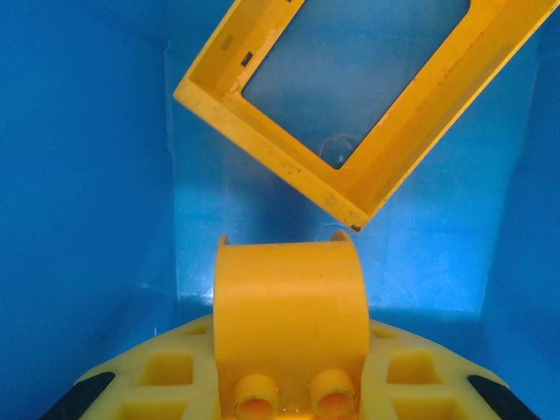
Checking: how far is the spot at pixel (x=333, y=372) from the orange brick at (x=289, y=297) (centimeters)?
1.7 cm
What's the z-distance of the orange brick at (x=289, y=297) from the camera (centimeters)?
6.3 cm
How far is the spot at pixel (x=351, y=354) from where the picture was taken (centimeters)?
6.8 cm
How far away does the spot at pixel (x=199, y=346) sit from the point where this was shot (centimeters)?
7.2 cm
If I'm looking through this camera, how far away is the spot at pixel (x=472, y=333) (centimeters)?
14.1 cm
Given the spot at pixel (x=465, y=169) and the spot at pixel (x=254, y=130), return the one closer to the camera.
the spot at pixel (x=254, y=130)
